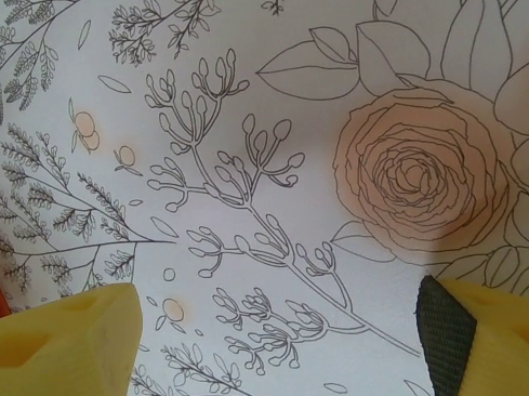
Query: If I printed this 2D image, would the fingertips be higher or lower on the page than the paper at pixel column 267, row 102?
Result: lower
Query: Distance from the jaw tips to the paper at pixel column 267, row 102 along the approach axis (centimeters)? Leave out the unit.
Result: 3.1
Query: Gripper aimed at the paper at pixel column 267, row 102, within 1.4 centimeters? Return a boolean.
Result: false
